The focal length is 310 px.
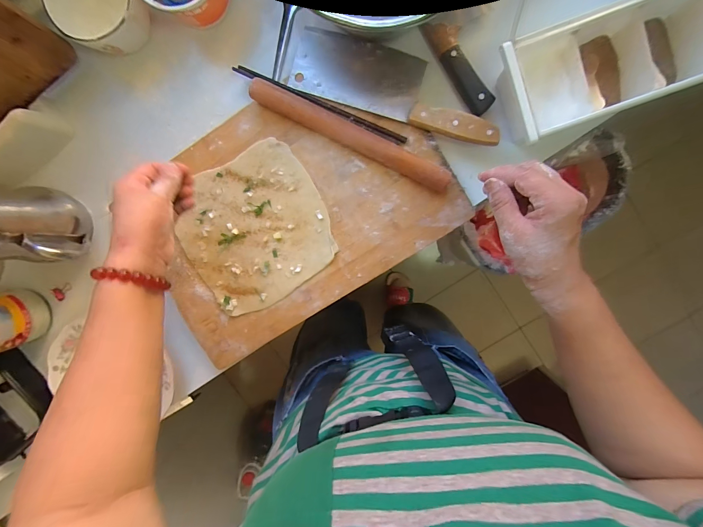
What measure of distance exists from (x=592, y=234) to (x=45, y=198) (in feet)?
6.953

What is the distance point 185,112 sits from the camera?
459 mm

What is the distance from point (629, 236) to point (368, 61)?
1.704m

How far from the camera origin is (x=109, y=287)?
279 mm

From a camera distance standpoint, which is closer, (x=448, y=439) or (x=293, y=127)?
(x=448, y=439)

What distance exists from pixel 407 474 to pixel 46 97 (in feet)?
2.129

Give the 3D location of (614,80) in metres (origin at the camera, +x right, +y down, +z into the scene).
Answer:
(0.342, -0.238, 0.407)

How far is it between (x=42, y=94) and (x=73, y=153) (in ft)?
0.262

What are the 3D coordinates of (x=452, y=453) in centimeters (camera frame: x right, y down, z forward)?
(7.0, 13.0, 21.5)

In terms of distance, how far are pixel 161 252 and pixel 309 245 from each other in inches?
7.29

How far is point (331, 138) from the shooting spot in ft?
1.378

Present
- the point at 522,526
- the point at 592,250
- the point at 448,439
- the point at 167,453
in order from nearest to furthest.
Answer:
1. the point at 522,526
2. the point at 448,439
3. the point at 167,453
4. the point at 592,250

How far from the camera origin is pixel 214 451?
1.088 metres

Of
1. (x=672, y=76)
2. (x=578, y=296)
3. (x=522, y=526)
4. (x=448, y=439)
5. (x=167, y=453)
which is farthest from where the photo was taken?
(x=167, y=453)

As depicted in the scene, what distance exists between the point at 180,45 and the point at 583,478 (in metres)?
0.629

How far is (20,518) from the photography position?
21.9 cm

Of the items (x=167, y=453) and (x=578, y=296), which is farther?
(x=167, y=453)

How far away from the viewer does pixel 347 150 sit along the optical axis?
0.427 metres

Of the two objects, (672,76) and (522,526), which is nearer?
(522,526)

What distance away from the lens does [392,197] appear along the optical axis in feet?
1.432

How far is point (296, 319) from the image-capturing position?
47.1cm

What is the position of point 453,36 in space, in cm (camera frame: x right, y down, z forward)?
(13.3, -29.6, 40.9)

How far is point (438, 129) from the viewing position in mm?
409
